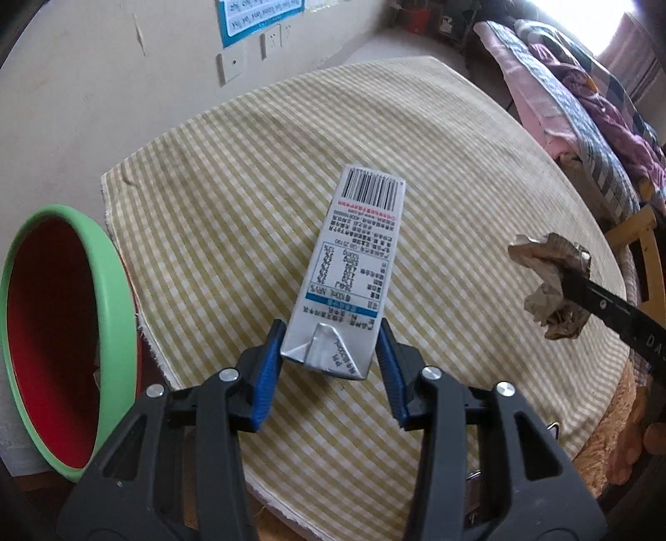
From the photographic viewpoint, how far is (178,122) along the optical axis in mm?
399

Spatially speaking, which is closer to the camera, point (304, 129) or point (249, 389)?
point (249, 389)

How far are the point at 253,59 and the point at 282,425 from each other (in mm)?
748

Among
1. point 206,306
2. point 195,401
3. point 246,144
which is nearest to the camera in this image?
point 195,401

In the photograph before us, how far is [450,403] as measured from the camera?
0.185ft

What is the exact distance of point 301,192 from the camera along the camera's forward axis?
189mm

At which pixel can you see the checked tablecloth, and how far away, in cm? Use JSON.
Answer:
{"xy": [233, 208], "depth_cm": 17.7}

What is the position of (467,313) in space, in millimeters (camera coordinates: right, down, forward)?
(100, 37, 168)

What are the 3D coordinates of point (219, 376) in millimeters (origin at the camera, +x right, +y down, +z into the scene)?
(-36, 37, 72)

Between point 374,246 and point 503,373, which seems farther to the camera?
point 503,373

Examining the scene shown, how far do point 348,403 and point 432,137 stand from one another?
25.3 cm

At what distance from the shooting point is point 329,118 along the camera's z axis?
0.733ft

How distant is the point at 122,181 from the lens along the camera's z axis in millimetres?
177

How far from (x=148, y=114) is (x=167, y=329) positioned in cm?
41.5

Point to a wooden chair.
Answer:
(649, 249)

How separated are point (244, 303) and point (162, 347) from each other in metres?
0.07

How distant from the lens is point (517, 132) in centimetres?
27.4

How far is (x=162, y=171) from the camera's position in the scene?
18.5 centimetres

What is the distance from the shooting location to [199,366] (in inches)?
5.38
